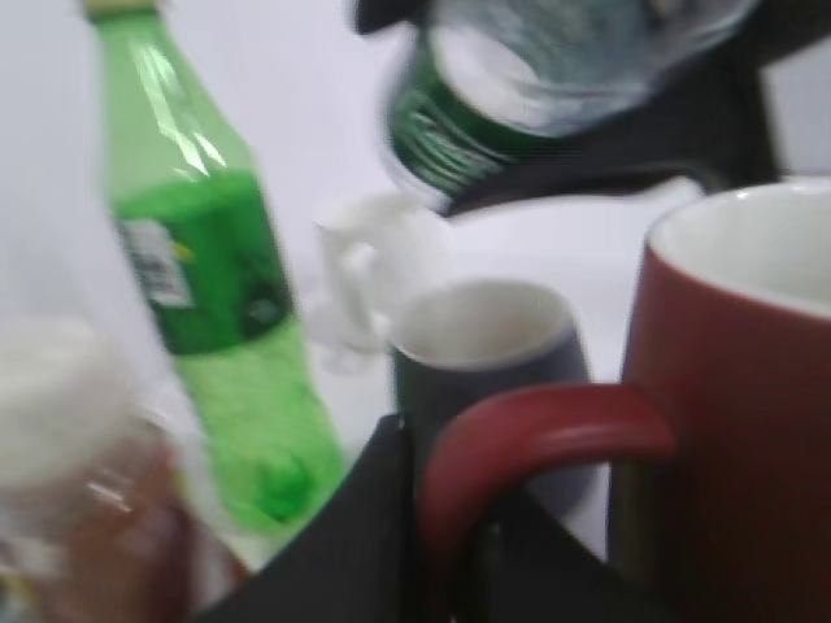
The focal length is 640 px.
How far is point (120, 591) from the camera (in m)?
0.121
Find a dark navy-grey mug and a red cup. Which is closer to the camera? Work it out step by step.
Dark navy-grey mug: at (477, 340), depth ~ 28.8 cm
Red cup: at (714, 427), depth ~ 8.1 cm
Depths: 8.1 < 28.8
Closer: red cup
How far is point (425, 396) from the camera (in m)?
0.244
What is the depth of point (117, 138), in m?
0.240
